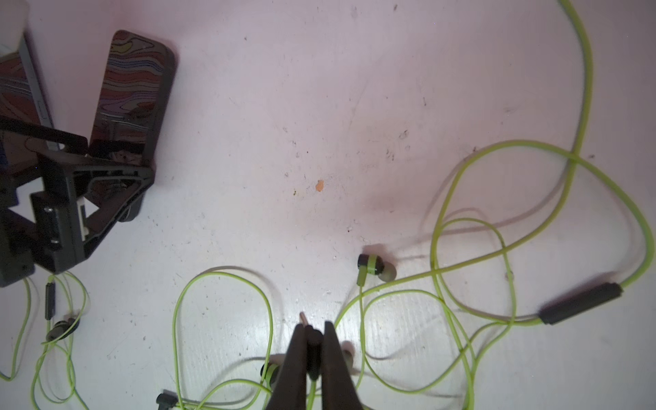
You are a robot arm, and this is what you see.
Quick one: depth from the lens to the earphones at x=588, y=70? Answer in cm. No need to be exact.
Depth: 12cm.

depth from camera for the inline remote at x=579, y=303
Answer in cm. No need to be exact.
Somewhere near 13cm.

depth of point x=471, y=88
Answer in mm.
It's about 139mm away.

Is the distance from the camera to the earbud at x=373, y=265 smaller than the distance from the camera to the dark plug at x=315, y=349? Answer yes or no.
No

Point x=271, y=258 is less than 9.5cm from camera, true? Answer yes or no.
No

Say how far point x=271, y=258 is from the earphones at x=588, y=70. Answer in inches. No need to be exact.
9in or so.

